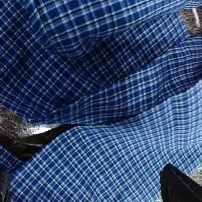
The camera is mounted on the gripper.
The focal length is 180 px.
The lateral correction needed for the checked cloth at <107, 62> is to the right.
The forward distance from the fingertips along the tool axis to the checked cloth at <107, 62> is 5 cm.
